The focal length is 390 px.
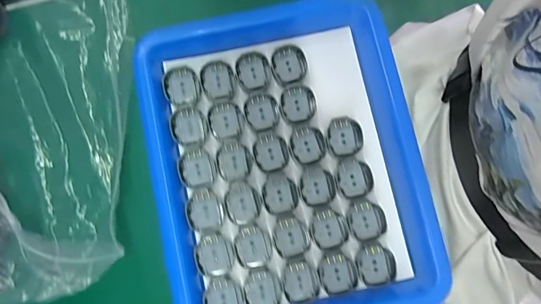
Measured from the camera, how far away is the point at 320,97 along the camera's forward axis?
0.28 m

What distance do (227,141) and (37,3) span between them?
0.597 ft

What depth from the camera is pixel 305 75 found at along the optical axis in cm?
27.8

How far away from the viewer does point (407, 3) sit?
1.12m

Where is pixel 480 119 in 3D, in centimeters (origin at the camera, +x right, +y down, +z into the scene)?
(15.8, -2.4, 29.1)

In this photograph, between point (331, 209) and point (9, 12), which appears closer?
point (331, 209)

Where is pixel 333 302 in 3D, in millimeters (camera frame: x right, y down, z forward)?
(41, 98, 252)

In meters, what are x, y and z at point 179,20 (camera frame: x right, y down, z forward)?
(-0.077, -0.111, 0.327)

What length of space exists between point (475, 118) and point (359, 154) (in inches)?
4.08

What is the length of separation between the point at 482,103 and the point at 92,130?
0.937 ft

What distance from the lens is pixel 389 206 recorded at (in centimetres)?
26.4

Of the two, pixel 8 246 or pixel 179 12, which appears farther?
pixel 179 12

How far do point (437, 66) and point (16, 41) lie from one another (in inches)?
14.12

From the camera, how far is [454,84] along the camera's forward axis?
329 mm

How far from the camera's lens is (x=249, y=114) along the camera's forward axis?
0.895ft

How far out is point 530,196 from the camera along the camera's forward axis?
0.25 m

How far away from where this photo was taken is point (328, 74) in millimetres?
279

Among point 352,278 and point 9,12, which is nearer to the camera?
point 352,278

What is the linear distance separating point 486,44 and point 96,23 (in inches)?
11.32

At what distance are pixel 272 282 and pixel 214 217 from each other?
5.8cm

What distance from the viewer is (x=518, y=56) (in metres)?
0.25
